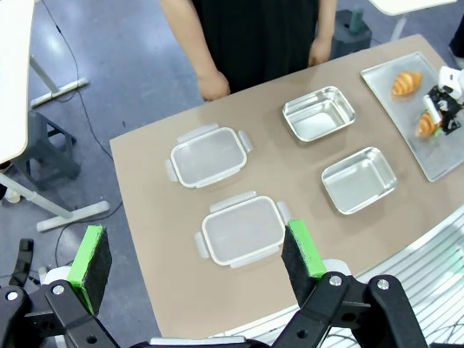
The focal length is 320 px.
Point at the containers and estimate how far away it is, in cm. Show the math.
Position in the image: (319, 113)
Edges: (310, 93), (327, 134)
Size in pixels = √((327 − 310)² + (134 − 93)²) = 44 px
Physical size ≈ 12.3 cm
Distance = focal length × physical size / size in pixels = 320 × 12.3 / 44 = 89.5 cm
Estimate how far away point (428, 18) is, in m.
2.084
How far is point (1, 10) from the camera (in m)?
1.463
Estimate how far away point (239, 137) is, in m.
0.846
